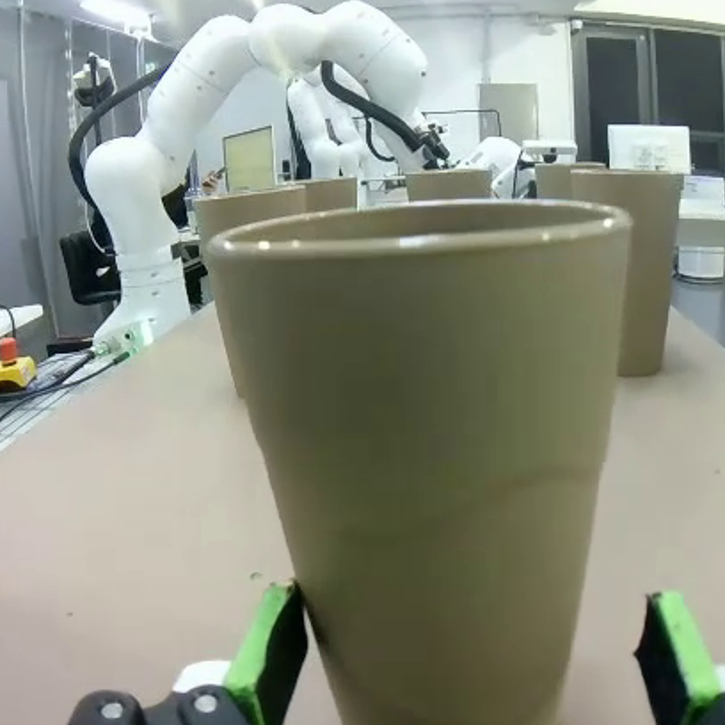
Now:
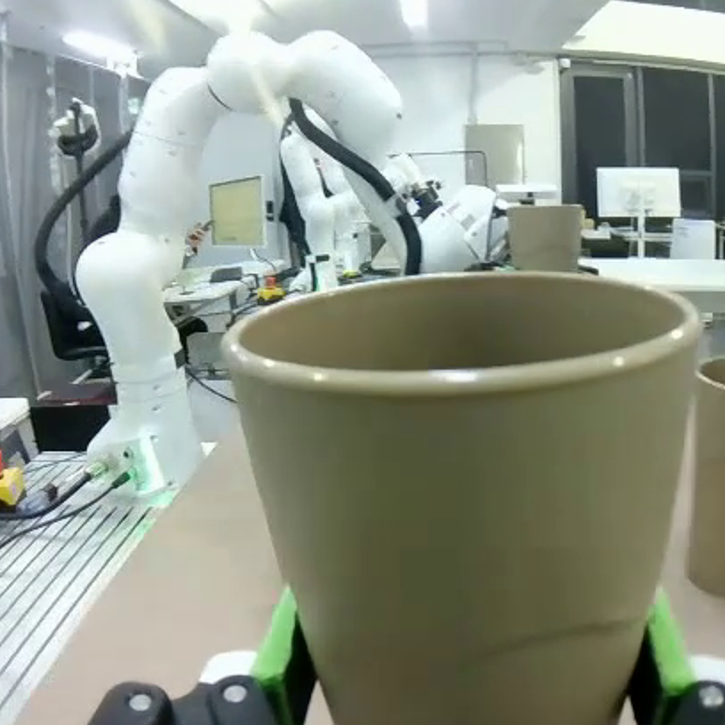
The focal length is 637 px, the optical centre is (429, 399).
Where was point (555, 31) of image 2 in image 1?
out of view
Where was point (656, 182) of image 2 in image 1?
[667, 139]
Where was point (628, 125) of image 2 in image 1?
[641, 86]
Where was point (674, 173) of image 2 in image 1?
[684, 131]
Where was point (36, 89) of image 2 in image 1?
[53, 53]
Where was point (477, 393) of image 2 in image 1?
moved
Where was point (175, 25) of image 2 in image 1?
out of view
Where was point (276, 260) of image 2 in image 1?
hidden
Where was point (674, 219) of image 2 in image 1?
[684, 176]
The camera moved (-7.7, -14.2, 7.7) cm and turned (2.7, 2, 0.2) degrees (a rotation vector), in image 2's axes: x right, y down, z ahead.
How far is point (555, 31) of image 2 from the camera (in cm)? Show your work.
Same point in image 1: out of view, so can't triangulate
Depth ≈ 486.7 cm
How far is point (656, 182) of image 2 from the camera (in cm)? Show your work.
Same point in image 1: (667, 139)
Lens distortion: too large to triangulate
Depth ≈ 493.4 cm
